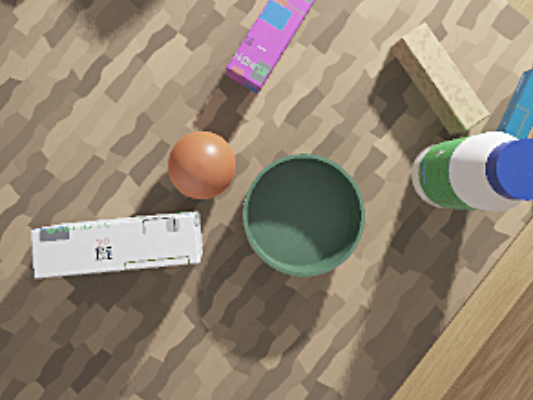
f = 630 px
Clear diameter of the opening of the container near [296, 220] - 70 mm
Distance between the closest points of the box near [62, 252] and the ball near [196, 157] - 8 mm
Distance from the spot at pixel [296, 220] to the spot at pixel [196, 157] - 83 mm
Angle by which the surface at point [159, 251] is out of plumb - 90 deg
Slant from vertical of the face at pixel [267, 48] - 89 deg
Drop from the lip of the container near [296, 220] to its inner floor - 26 mm
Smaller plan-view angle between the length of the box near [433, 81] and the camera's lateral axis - 56 deg
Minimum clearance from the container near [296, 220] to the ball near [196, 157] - 12 mm
